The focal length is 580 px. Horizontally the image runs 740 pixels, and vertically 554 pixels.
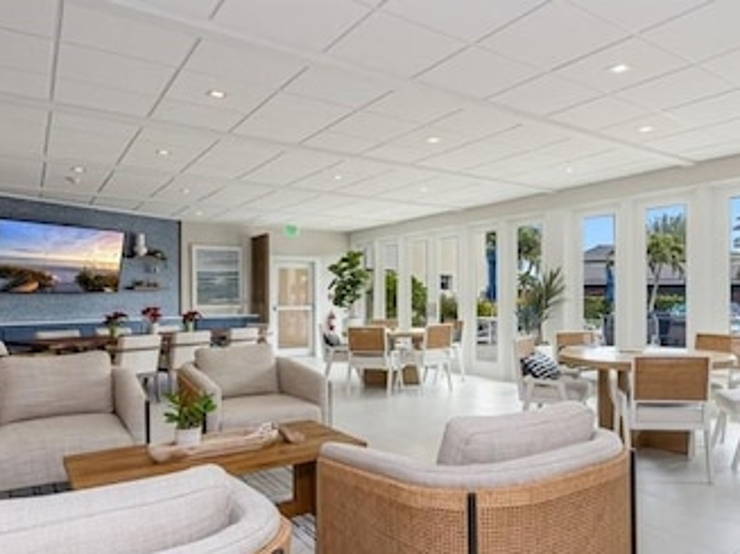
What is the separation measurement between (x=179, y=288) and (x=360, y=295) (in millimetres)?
3284

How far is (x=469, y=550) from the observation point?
162cm

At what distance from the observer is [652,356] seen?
387 centimetres

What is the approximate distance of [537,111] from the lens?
450 centimetres

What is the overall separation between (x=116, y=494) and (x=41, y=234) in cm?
883

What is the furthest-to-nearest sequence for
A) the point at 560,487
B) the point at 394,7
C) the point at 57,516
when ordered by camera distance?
the point at 394,7, the point at 560,487, the point at 57,516

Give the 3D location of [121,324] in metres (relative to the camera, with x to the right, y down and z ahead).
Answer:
(-3.54, 0.72, 9.05)

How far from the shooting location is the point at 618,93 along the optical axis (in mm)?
3984

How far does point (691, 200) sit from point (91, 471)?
598cm

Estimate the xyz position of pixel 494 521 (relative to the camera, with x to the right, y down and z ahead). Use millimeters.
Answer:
(373, 718, 1643)

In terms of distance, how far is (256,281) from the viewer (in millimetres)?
11628

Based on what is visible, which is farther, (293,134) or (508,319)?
(508,319)

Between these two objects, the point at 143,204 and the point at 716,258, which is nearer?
the point at 716,258

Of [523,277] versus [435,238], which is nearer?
[523,277]

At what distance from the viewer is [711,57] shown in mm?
3323

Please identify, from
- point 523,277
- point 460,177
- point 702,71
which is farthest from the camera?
point 523,277

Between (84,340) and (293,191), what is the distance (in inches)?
123

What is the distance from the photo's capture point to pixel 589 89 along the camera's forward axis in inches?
155

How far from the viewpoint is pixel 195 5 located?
308 cm

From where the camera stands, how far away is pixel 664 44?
318 cm

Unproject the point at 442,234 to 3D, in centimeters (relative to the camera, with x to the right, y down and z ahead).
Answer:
(132, -73, 1003)

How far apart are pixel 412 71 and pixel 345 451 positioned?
2.57 meters

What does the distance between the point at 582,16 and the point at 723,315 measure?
4125 millimetres
